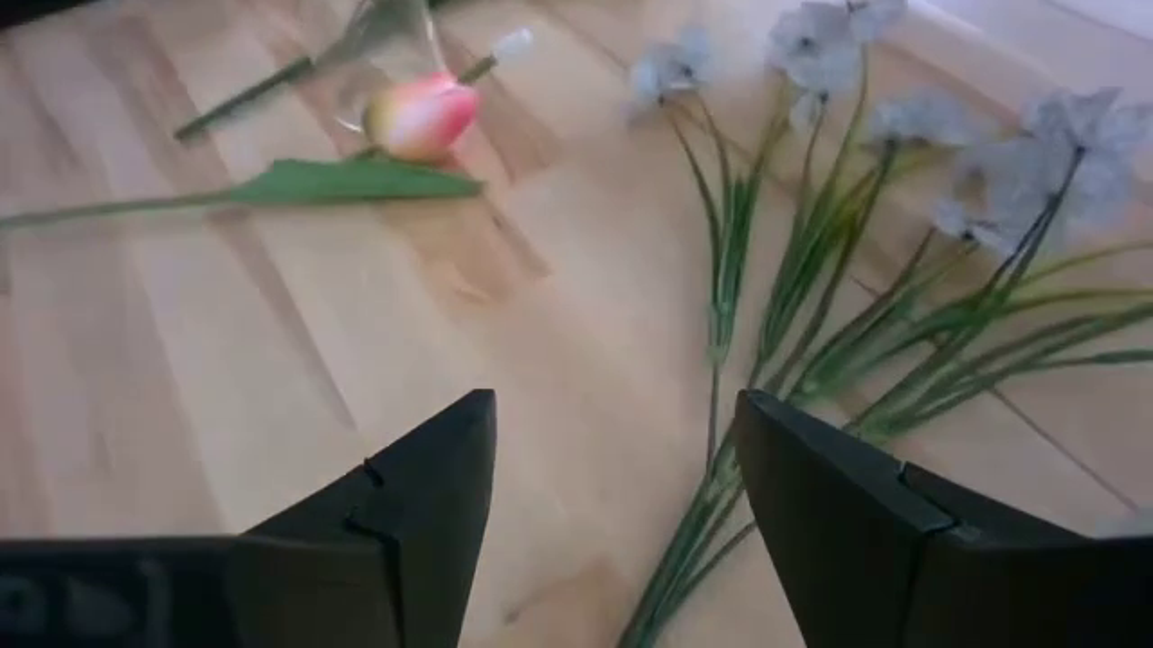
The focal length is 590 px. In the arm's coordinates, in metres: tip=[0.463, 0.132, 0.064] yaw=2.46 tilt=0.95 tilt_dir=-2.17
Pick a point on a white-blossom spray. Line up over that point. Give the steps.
White-blossom spray: at (847, 234)
Going straight down, the gripper lands at: (636, 522)
Gap right in the picture: about 0.087 m
Gap up in the picture: about 0.108 m
Picture right, in the arm's axes = (cos(yaw), sin(yaw)) = (cos(2.46), sin(2.46)) = (-0.777, 0.630)
Picture up, in the arm's axes = (-sin(yaw), cos(yaw)) = (-0.630, -0.777)
Move = gap right * picture right + gap up * picture up = 0.087 * (-0.777, 0.630) + 0.108 * (-0.630, -0.777) = (-0.136, -0.029) m
Target = tip + move = (0.463, 0.132) + (-0.136, -0.029) = (0.327, 0.103) m
Length of the move = sqrt((-0.136)^2 + (-0.029)^2) = 0.139 m
Already lined up (within 0.02 m)? 0.139 >= 0.02, so no
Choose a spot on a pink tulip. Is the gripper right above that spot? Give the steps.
Pink tulip: at (424, 117)
Going straight down, the gripper lands at: (636, 522)
Gap right in the picture: about -0.075 m
Gap up in the picture: about 0.150 m
Picture right, in the arm's axes = (cos(yaw), sin(yaw)) = (cos(2.46), sin(2.46)) = (-0.777, 0.630)
Picture up, in the arm's axes = (-sin(yaw), cos(yaw)) = (-0.630, -0.777)
Move = gap right * picture right + gap up * picture up = -0.075 * (-0.777, 0.630) + 0.150 * (-0.630, -0.777) = (-0.036, -0.164) m
Target = tip + move = (0.463, 0.132) + (-0.036, -0.164) = (0.427, -0.032) m
Length of the move = sqrt((-0.036)^2 + (-0.164)^2) = 0.168 m
Lined up (within 0.02 m)? 0.168 >= 0.02, so no
